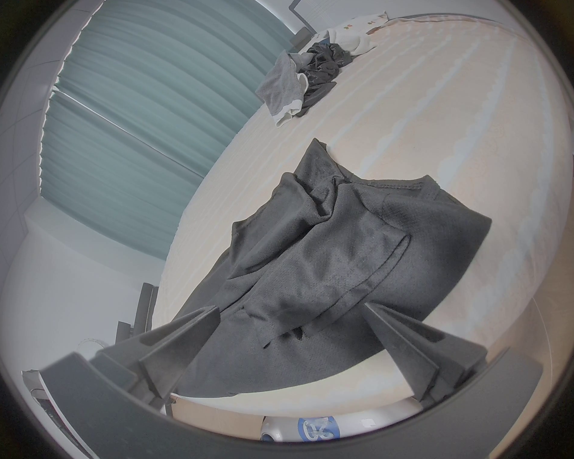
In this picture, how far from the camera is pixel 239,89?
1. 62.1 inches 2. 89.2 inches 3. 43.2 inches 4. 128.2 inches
3
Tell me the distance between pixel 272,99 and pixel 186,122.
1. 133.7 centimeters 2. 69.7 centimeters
1
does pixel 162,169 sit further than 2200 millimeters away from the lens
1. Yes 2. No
2
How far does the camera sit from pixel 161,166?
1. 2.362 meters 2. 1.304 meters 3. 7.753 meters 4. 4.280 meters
2
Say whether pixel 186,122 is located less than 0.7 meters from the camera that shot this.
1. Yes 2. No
2
